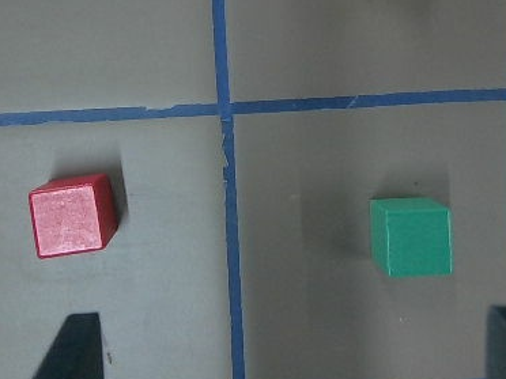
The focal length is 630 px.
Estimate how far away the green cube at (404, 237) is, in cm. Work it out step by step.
Physical span ≈ 5.9 cm
Endpoints: (371, 238), (450, 236)
Span in the image = sqrt((450 - 371)^2 + (238 - 236)^2) = 79 px
Depth = focal length * physical span / span in the image = 630 * 5.9 / 79 = 47.1 cm
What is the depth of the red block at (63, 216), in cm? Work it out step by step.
Physical span ≈ 6.4 cm
Endpoints: (33, 221), (115, 209)
Span in the image = sqrt((115 - 33)^2 + (221 - 209)^2) = 83 px
Depth = focal length * physical span / span in the image = 630 * 6.4 / 83 = 48.6 cm
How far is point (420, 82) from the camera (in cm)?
51.2
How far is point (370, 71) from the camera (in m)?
0.510
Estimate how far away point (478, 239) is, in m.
0.516
